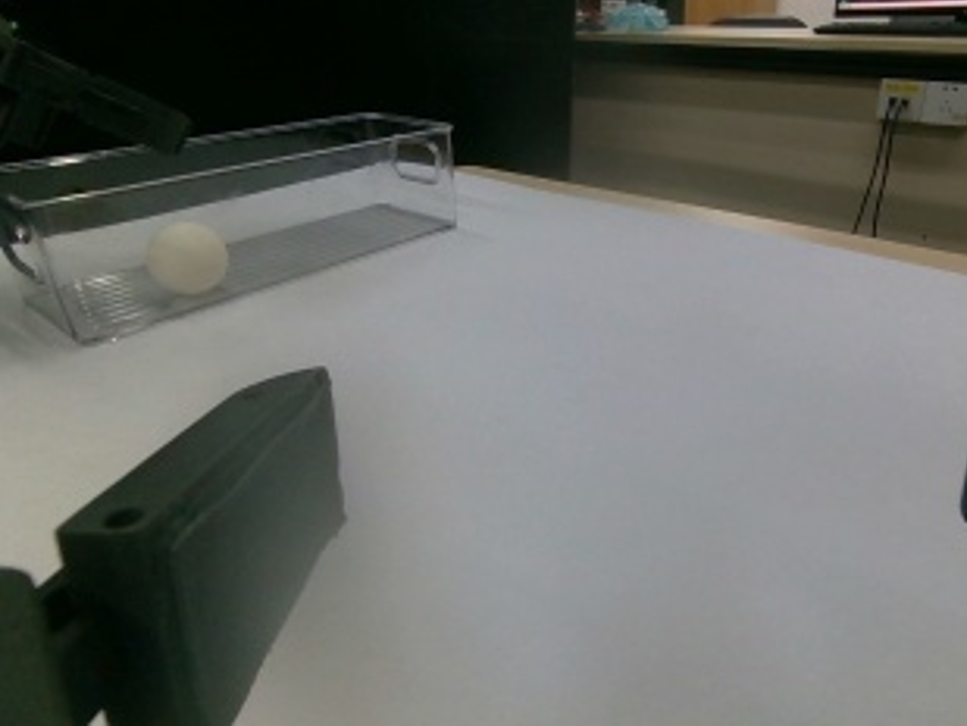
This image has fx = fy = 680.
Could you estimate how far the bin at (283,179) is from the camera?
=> Approximately 15.1in.
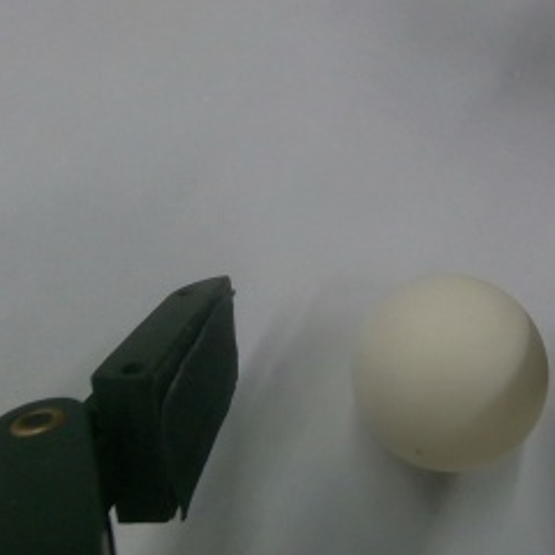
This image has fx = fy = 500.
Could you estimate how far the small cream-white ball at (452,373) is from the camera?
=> Approximately 3.7in.
